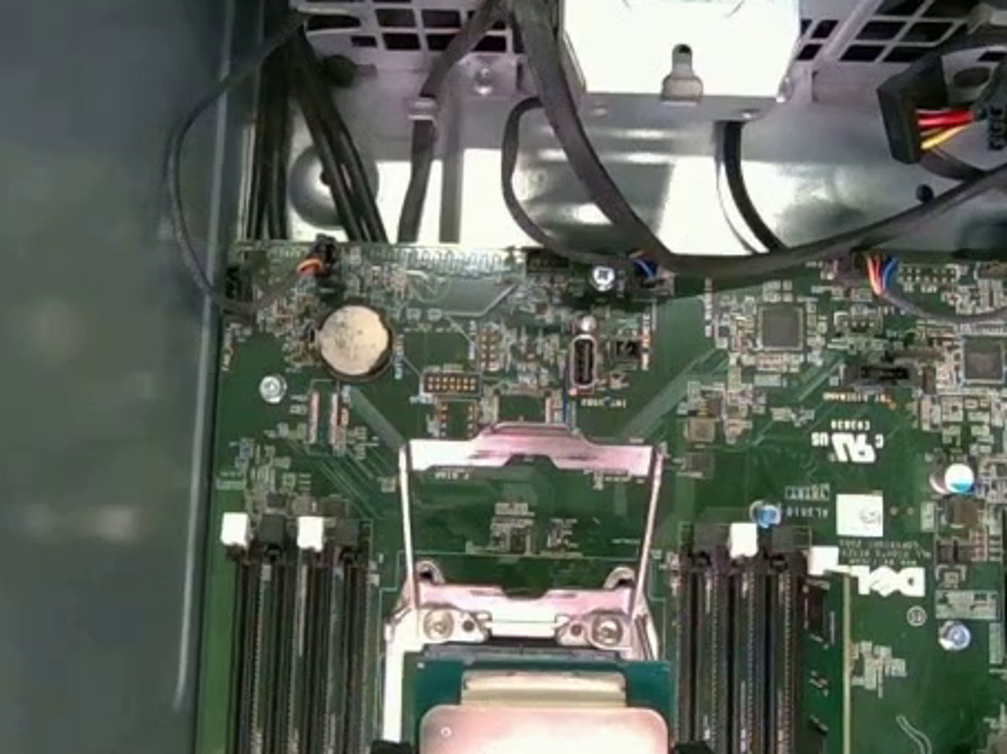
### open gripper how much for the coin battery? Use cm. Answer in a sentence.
From the image, the width of the coin battery is estimated at 2.2 cm.

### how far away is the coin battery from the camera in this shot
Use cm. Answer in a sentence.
The z-distance from the camera to the coin battery is 25.1 cm.

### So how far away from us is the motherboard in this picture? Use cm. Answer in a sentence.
The camera is separated from the motherboard by 25.1 cm.

